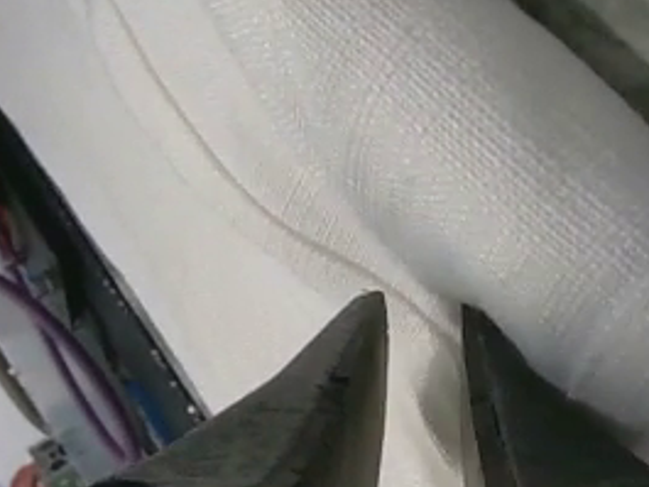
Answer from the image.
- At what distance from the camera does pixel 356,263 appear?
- 16.0 centimetres
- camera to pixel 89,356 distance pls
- 48.0 centimetres
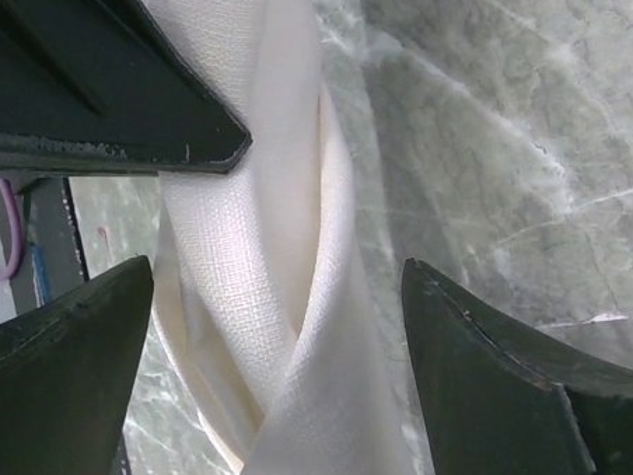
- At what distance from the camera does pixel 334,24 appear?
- 22.1 centimetres
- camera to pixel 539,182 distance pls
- 18.0 centimetres
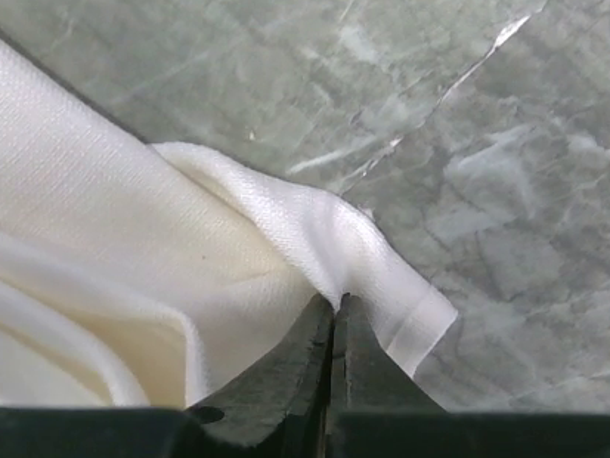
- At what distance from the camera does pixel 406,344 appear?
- 15.6 centimetres
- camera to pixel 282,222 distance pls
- 14.9 centimetres
